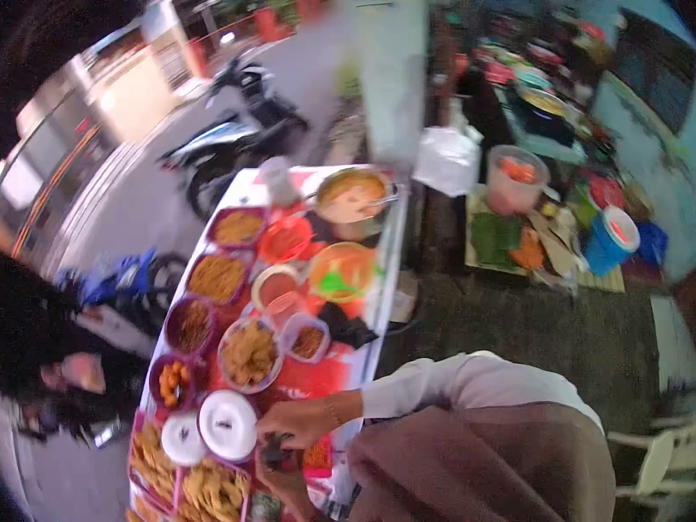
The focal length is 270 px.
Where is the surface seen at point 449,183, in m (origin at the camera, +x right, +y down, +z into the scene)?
(0.313, -0.242, 0.763)

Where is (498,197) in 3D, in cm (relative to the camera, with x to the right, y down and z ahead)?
(68.2, -29.4, 105.8)

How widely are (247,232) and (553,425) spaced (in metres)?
1.023

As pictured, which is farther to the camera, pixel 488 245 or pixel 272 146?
pixel 272 146

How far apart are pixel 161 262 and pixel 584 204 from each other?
2439 mm

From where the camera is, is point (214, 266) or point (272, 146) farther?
point (272, 146)

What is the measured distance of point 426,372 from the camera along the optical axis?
0.357 m

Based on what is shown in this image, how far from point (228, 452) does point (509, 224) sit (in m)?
1.366

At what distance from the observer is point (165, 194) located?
199.3 centimetres

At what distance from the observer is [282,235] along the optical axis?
922mm

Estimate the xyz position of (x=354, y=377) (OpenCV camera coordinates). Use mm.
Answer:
(16, 327, 699)

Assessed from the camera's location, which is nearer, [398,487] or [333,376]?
[398,487]

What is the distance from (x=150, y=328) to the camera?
4.207 feet

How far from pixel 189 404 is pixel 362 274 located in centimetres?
74.9

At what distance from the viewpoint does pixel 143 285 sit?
1.176 metres

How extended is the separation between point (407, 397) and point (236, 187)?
117.7cm

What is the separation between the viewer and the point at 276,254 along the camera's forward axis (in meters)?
0.915

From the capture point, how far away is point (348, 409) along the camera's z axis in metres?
0.328

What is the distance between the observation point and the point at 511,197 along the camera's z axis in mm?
1031

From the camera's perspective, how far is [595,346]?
880 millimetres

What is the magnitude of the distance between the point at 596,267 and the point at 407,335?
1109mm

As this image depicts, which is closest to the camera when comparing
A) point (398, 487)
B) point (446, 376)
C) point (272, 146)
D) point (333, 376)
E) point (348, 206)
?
point (398, 487)

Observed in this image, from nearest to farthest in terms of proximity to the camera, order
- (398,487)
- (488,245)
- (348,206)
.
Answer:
(398,487) → (348,206) → (488,245)
